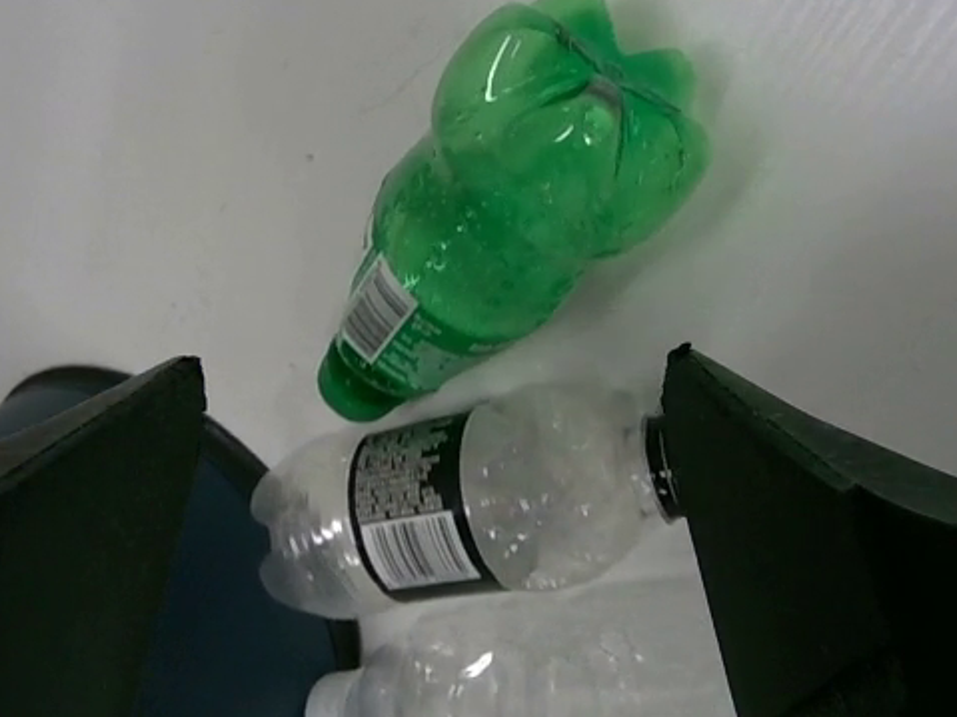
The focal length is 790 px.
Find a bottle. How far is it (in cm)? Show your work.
Pixel: (526, 492)
Opposite edges: (446, 417), (479, 592)
Apparent size = √((479 - 446)² + (592 - 417)²) = 178 px
Physical size ≈ 5.3 cm
Depth = focal length × physical size / apparent size = 790 × 5.3 / 178 = 23.5 cm
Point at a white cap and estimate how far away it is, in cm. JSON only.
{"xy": [326, 702], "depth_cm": 32.4}
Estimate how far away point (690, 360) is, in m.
0.134
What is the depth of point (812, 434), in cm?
9.9
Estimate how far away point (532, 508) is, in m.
0.230
